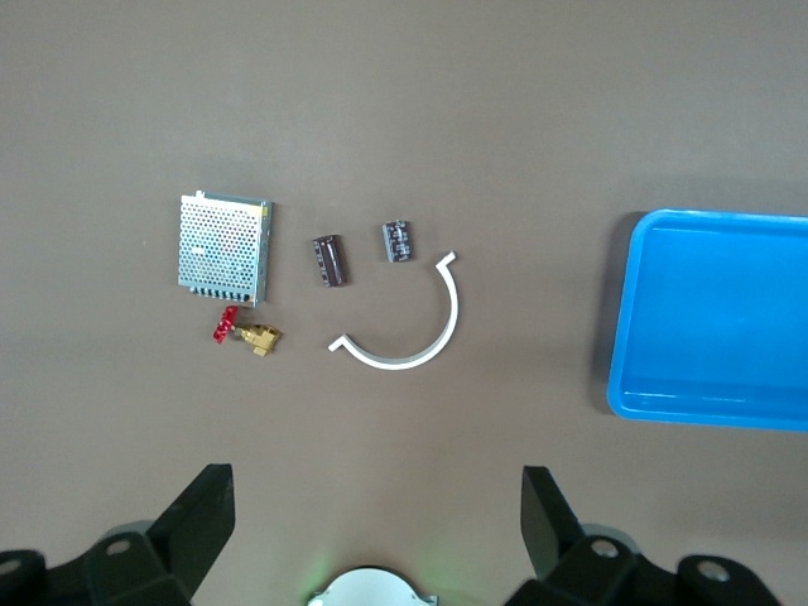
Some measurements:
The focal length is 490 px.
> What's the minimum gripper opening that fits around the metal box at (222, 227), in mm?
Approx. 106mm.
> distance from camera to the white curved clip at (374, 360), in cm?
Approx. 63.1cm.
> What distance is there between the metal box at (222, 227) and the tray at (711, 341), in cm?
Approx. 63.0cm.
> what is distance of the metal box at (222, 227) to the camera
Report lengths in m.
Approx. 0.588m.
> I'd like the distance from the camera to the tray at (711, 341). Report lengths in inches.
Approx. 24.6in.
